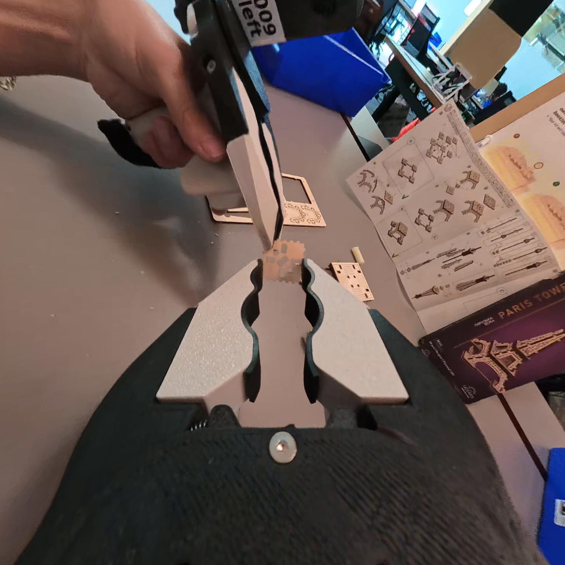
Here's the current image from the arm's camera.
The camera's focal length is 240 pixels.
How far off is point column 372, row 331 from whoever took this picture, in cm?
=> 8.3cm
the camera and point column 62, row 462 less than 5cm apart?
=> no
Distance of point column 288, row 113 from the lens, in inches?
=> 17.2in
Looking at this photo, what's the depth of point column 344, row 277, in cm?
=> 25.3cm
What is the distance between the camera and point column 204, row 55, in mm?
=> 122mm
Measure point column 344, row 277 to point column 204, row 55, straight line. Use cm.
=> 20.2cm
